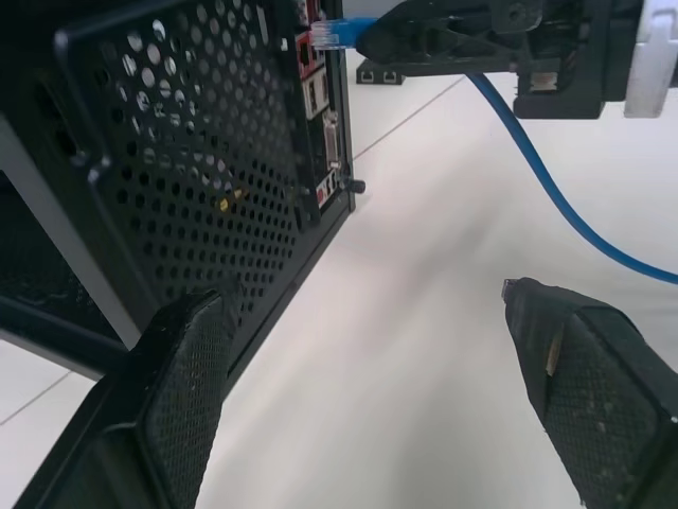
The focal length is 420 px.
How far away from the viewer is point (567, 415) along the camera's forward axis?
0.243 ft

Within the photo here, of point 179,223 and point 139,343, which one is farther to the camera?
point 179,223

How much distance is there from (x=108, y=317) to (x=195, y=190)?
0.184 feet

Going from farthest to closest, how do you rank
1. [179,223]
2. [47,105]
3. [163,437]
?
1. [179,223]
2. [47,105]
3. [163,437]

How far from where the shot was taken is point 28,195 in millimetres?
112

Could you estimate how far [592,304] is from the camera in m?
0.074

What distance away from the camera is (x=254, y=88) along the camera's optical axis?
0.181 meters

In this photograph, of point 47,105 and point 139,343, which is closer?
point 139,343

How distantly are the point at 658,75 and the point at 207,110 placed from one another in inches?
5.77

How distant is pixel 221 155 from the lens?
0.172m

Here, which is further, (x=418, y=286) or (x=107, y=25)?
(x=418, y=286)

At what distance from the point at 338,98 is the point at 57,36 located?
0.176 meters

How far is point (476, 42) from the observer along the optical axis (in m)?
0.140

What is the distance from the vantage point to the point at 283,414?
0.654 ft

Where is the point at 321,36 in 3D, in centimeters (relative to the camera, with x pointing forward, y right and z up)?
(19.6, -0.8, 10.4)

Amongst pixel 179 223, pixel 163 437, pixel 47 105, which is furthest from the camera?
pixel 179 223

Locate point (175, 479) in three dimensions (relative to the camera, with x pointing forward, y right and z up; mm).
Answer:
(64, -26, -35)

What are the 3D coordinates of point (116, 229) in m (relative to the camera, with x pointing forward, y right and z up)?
(0.130, -0.070, 0.008)

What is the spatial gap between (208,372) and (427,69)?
0.138m

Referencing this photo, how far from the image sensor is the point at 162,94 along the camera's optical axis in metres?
0.137

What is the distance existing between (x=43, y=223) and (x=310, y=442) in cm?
13.7

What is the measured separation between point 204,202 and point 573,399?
0.469 feet

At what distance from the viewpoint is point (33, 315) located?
10.27 inches
